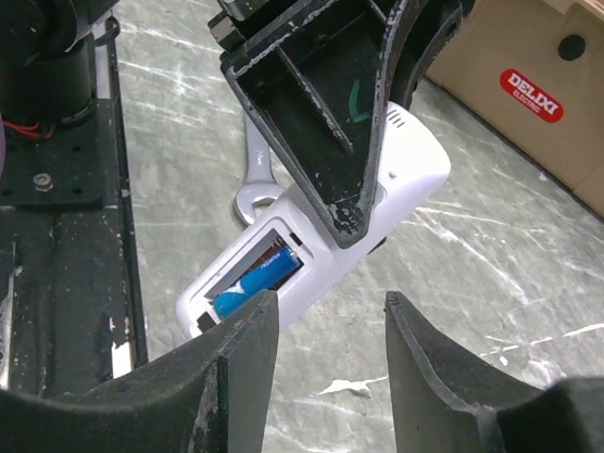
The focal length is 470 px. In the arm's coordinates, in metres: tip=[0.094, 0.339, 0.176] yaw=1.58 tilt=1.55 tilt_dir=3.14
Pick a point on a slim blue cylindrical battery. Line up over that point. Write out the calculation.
Slim blue cylindrical battery: at (282, 264)
Going straight down, the gripper lands at: (248, 443)
Error right in the image ≈ -0.010 m, after correcting for the viewing angle (in raw pixels, the point is right of the landing spot)
Error up in the image ≈ 0.037 m
Image right, in the arm's axes = (cos(yaw), sin(yaw)) = (cos(1.58), sin(1.58)) = (-0.009, 1.000)
Image up, in the arm's axes = (-sin(yaw), cos(yaw)) = (-1.000, -0.009)
Move = error right × image right + error up × image up = -0.010 × (-0.009, 1.000) + 0.037 × (-1.000, -0.009) = (-0.037, -0.010) m
New position = tip + move = (0.094, 0.339) + (-0.037, -0.010) = (0.057, 0.329) m
Distance to move = √((-0.037)² + (-0.010)²) = 0.038 m
Lined up before moving (within 0.02 m)? 0.038 ≥ 0.02, so no
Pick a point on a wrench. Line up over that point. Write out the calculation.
Wrench: at (260, 191)
Going straight down, the gripper lands at: (248, 443)
Error right in the image ≈ -0.016 m, after correcting for the viewing angle (in raw pixels, the point is right of the landing spot)
Error up in the image ≈ 0.189 m
Image right, in the arm's axes = (cos(yaw), sin(yaw)) = (cos(1.58), sin(1.58)) = (-0.009, 1.000)
Image up, in the arm's axes = (-sin(yaw), cos(yaw)) = (-1.000, -0.009)
Move = error right × image right + error up × image up = -0.016 × (-0.009, 1.000) + 0.189 × (-1.000, -0.009) = (-0.189, -0.018) m
New position = tip + move = (0.094, 0.339) + (-0.189, -0.018) = (-0.095, 0.321) m
Distance to move = √((-0.189)² + (-0.018)²) = 0.190 m
Lined up before moving (within 0.02 m)? 0.190 ≥ 0.02, so no
